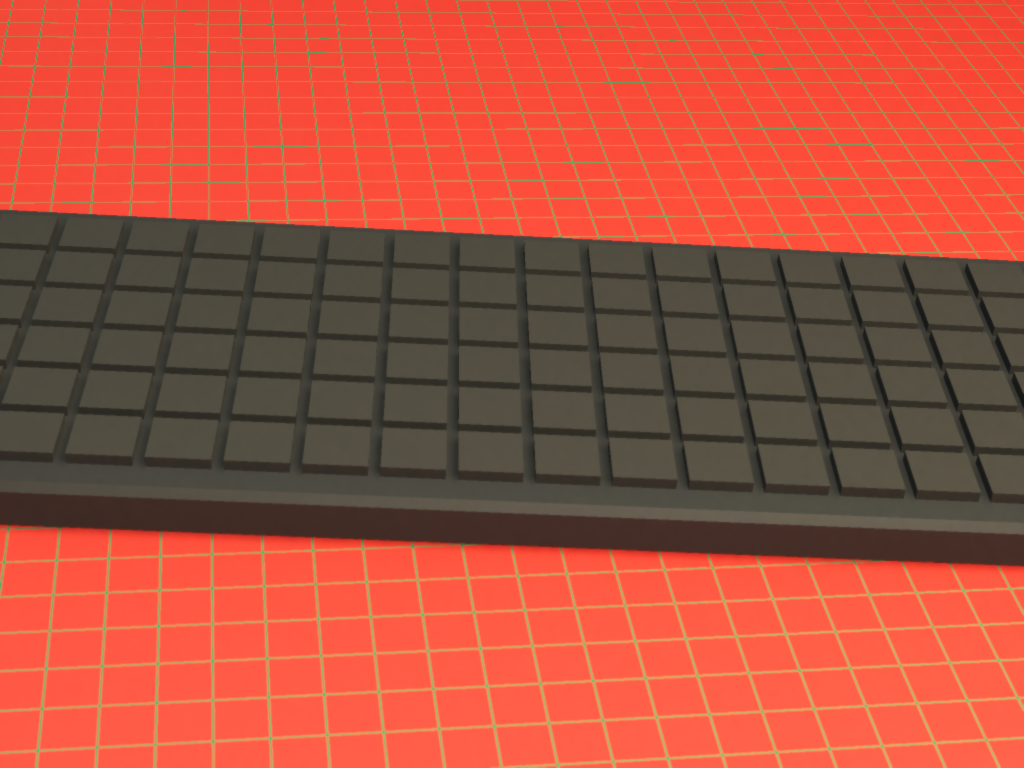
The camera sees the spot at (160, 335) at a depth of 47.5cm.
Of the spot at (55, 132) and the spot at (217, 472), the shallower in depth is the spot at (217, 472).
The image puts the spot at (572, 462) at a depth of 44.3cm.
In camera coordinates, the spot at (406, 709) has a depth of 39.4cm.
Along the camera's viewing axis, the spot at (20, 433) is 43.7cm out.
